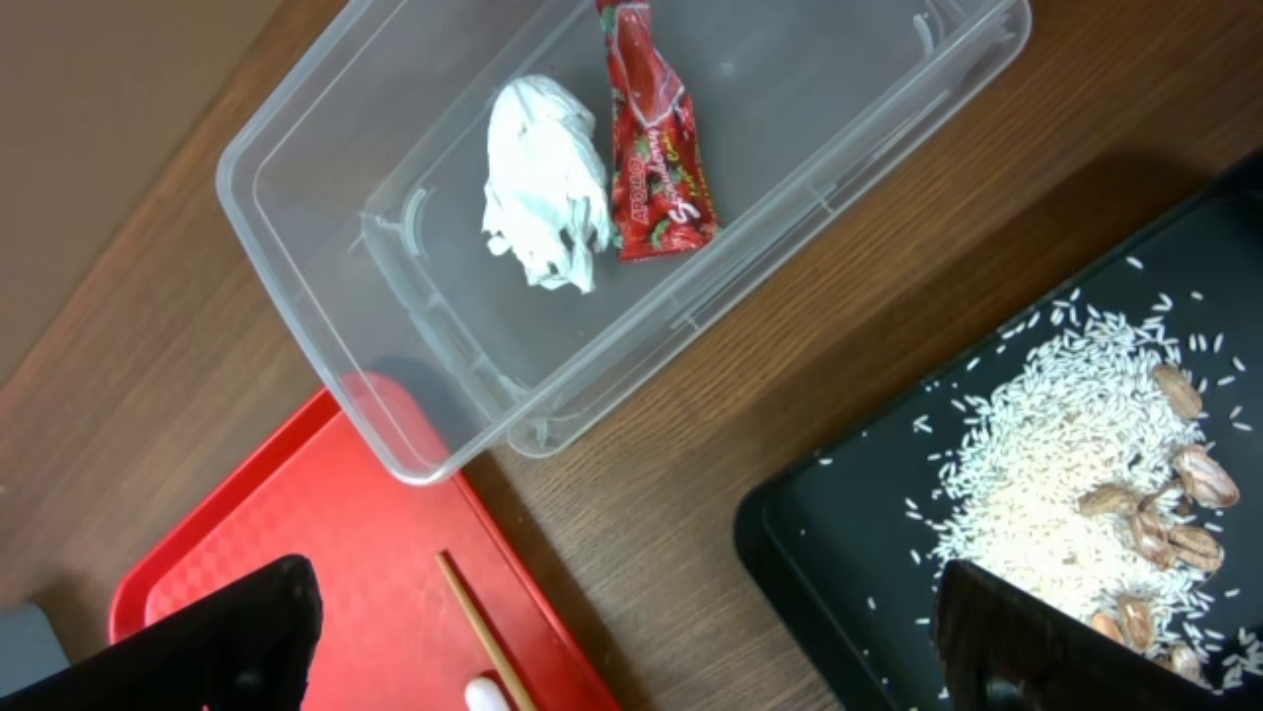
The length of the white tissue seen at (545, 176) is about 4.0 inches.
